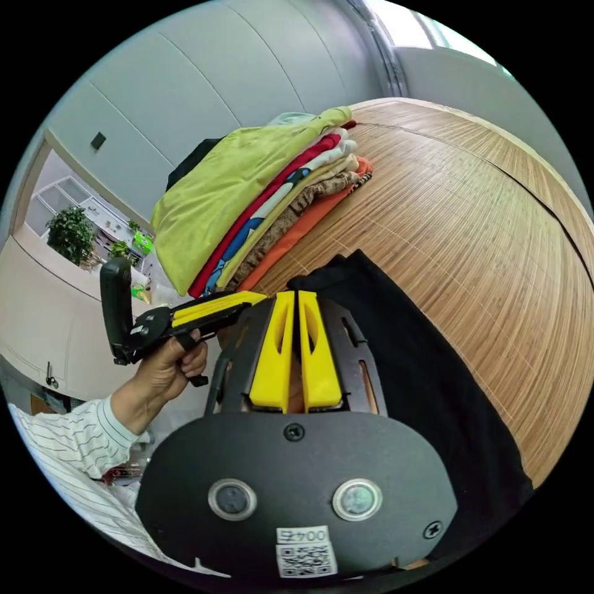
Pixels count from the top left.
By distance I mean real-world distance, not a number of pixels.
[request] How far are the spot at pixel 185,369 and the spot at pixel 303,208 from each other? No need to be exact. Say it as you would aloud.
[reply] thirty-three centimetres
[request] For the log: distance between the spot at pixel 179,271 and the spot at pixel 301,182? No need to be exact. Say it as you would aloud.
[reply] twenty-six centimetres
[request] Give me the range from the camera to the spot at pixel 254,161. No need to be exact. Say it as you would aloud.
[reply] twenty-seven centimetres
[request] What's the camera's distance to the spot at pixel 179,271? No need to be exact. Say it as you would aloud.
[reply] twenty-five centimetres
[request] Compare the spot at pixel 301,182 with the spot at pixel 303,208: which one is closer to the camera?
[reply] the spot at pixel 301,182
